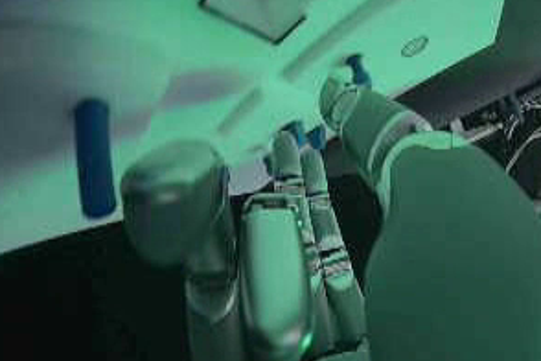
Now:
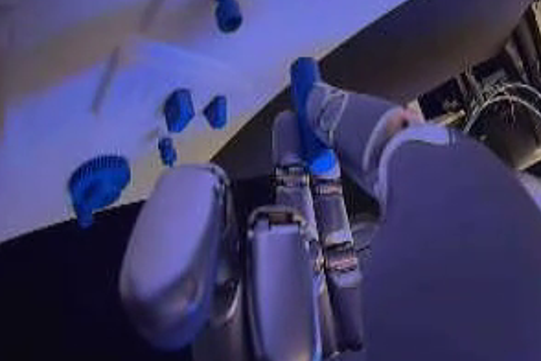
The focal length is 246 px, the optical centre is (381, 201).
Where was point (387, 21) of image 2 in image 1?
[456, 68]
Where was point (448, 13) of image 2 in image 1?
[503, 58]
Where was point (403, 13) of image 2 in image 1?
[469, 62]
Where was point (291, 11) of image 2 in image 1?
[393, 69]
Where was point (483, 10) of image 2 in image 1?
[532, 51]
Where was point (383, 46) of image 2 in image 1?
[448, 84]
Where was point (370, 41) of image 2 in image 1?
[440, 82]
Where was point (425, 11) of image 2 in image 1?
[486, 58]
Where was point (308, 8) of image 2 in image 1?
[405, 66]
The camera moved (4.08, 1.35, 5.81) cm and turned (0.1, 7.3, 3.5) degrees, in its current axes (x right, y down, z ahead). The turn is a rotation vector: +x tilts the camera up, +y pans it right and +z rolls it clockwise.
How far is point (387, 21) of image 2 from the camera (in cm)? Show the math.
Match in image 1: (456, 68)
Lens distortion: too large to triangulate
Depth by eye ≈ 22.4 cm
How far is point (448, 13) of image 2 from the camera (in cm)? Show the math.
Match in image 1: (503, 58)
Lens distortion: too large to triangulate
Depth by eye ≈ 26.5 cm
